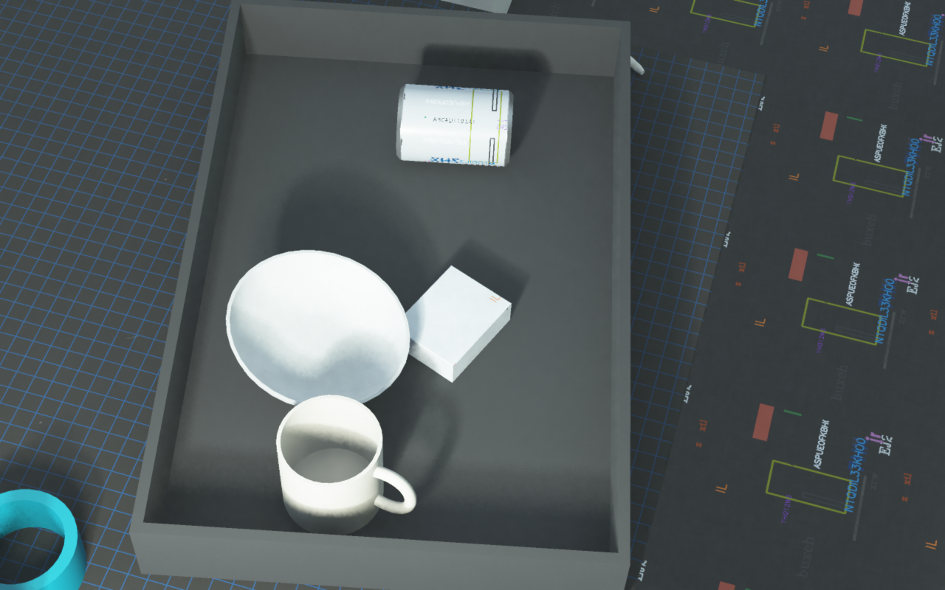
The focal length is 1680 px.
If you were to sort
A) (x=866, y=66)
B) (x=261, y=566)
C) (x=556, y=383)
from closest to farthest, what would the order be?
1. (x=261, y=566)
2. (x=556, y=383)
3. (x=866, y=66)

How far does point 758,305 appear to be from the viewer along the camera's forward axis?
8.897 feet

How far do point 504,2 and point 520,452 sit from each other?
1.670 metres

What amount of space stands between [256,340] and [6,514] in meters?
0.256

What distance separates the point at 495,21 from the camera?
66.24 inches

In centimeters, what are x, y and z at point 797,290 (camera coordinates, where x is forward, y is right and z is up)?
(273.1, 52.8, 0.7)

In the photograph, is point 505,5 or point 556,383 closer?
point 556,383

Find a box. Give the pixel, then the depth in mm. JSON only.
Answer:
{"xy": [455, 322], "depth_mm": 1521}

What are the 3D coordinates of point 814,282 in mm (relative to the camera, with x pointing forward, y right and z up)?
(2743, 558, 21)

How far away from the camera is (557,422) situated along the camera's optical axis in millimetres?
1497

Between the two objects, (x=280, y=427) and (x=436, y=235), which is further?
(x=436, y=235)

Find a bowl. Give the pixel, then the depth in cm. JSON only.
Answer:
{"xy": [317, 327], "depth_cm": 150.4}

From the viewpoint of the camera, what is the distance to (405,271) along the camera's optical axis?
158.6cm

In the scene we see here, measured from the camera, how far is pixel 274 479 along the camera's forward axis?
145.4 centimetres

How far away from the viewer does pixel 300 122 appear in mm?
1689

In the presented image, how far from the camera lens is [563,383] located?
152.1 cm

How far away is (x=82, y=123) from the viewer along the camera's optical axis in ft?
5.521

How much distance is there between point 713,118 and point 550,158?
0.587 ft

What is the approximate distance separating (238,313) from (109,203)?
240 millimetres
